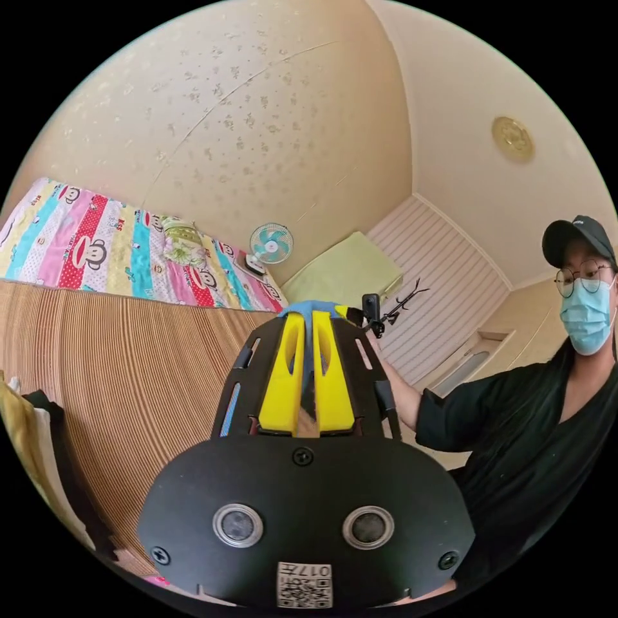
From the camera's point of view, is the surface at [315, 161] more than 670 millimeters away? Yes.
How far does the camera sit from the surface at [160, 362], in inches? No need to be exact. 19 inches.
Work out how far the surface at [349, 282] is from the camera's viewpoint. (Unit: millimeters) 2277 millimeters.
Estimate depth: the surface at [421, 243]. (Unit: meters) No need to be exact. 2.35 meters.
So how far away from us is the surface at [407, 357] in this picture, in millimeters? 2316 millimeters.
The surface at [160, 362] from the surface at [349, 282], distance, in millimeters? 2137 millimeters.
